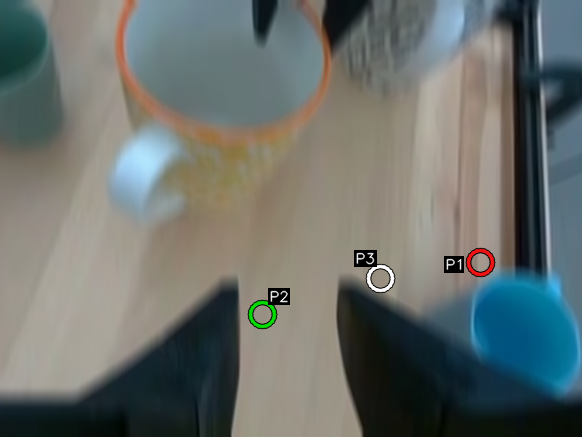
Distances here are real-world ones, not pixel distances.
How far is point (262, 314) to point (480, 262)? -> 30.4 cm.
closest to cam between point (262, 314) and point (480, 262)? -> Point (262, 314).
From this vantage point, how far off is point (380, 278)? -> 28.5 cm.
